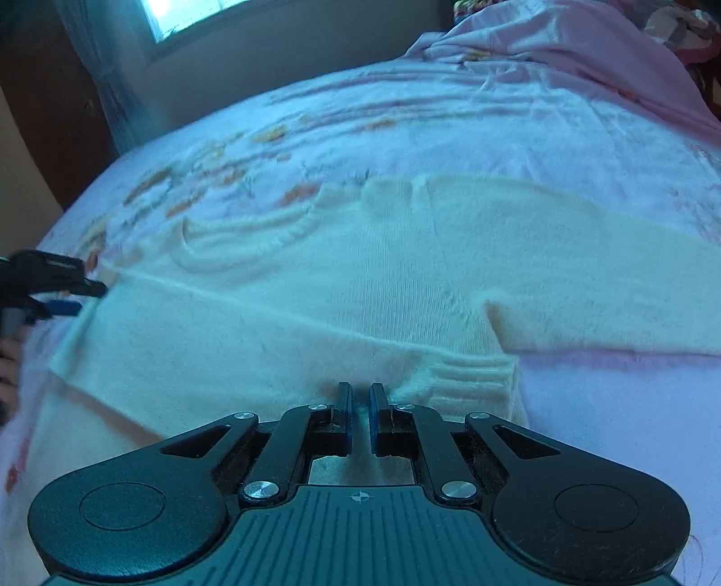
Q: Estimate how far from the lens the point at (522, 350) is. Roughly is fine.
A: From the look of it, the point at (522, 350) is 15 cm from the camera.
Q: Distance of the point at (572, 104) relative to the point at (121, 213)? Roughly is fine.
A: The estimated distance from the point at (572, 104) to the point at (121, 213) is 74 cm.
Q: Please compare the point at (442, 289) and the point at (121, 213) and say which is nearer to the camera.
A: In this photo, of the point at (442, 289) and the point at (121, 213), the one closer to the camera is the point at (442, 289).
